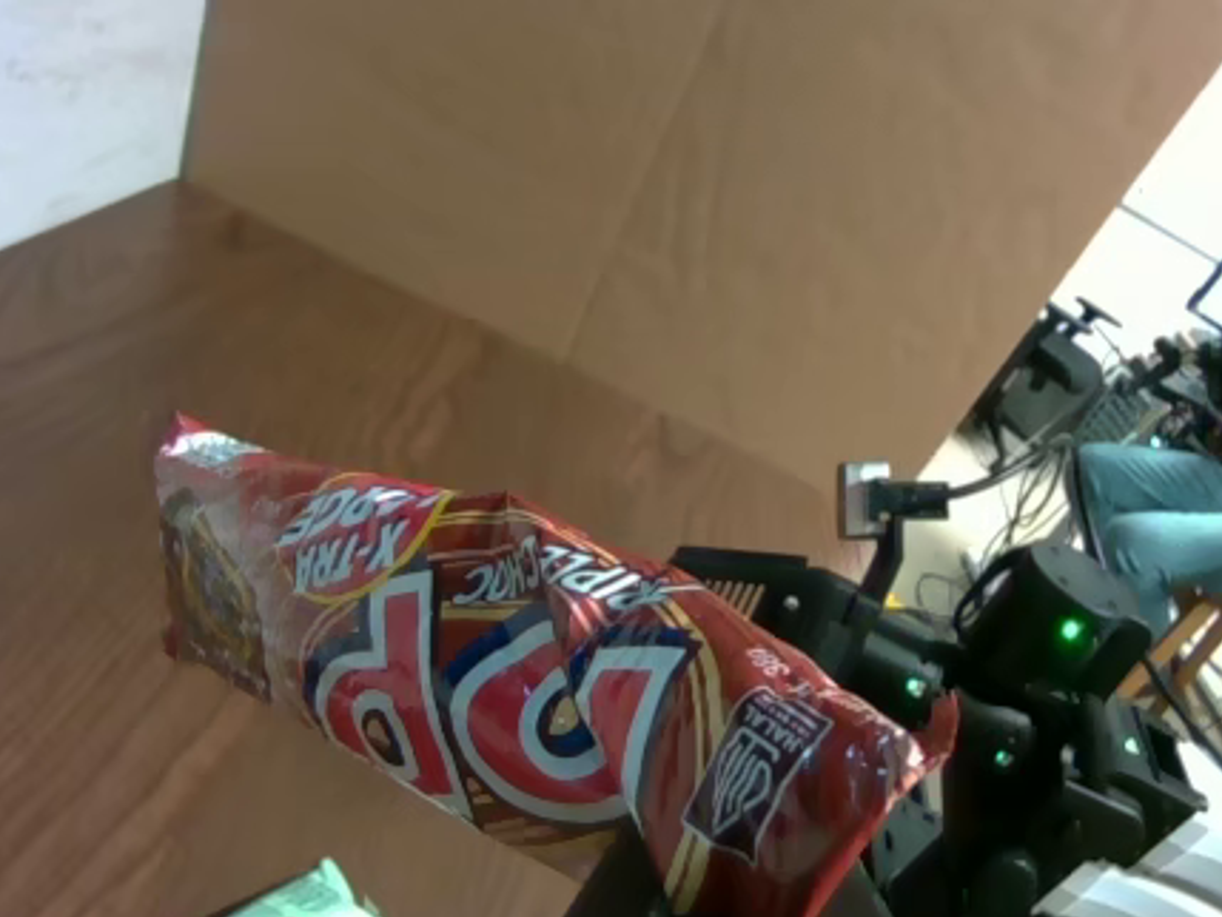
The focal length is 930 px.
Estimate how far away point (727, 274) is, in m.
0.927
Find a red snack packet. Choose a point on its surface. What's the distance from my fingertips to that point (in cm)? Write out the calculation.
Where the fingertips would meet: at (704, 841), depth ≈ 9.5 cm
Red snack packet: at (514, 659), depth ≈ 9.2 cm
Ahead = object depth - fingertip depth = 9.2 - 9.5 = -0.3 cm
Right of the fingertips ≈ -1.9 cm
Down from the fingertips ≈ -1.9 cm
Distance = √(ahead² + right² + down²) = √((-0.3)² + (-1.9)² + (-1.9)²) = 2.7 cm
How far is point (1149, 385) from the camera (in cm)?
228.9
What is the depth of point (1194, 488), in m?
2.033
